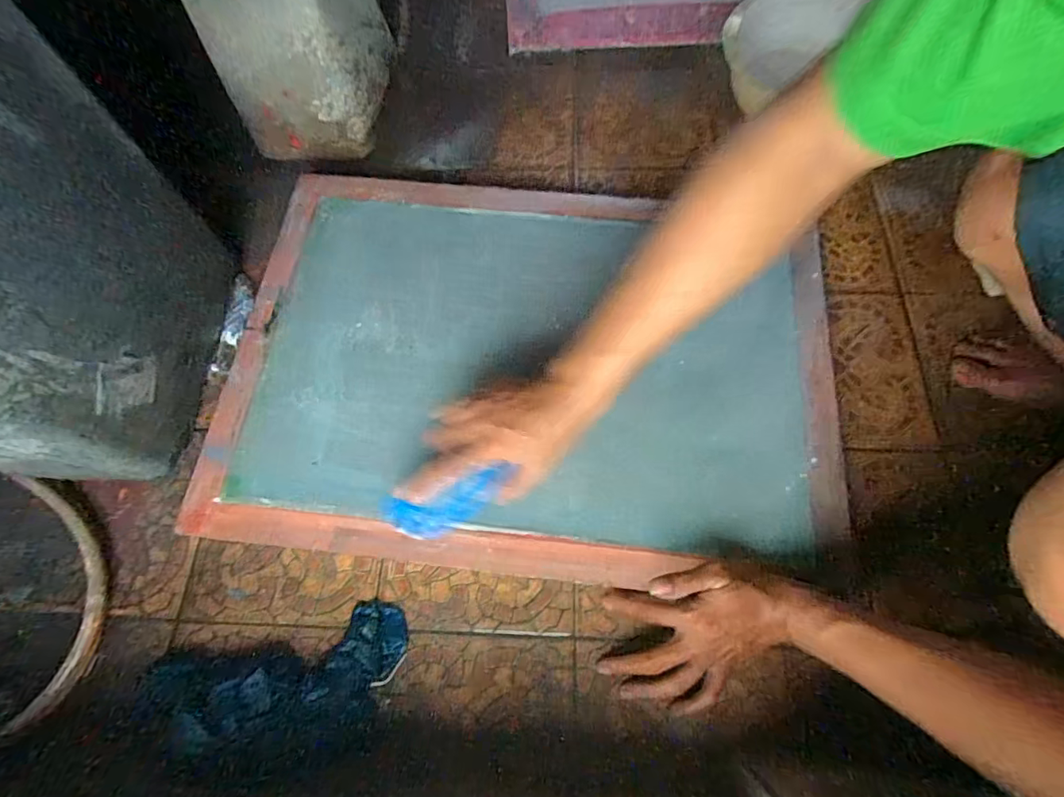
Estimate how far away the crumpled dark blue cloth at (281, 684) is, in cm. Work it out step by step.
Edge pixels: (134, 718), (409, 644)
Actual span ≈ 25.8 cm
Apparent span = √((409 − 134)² + (718 − 644)²) = 285 px
Focal length ≈ 480 px
Distance from the camera = focal length × actual span / apparent span = 480 × 25.8 / 285 = 43.5 cm
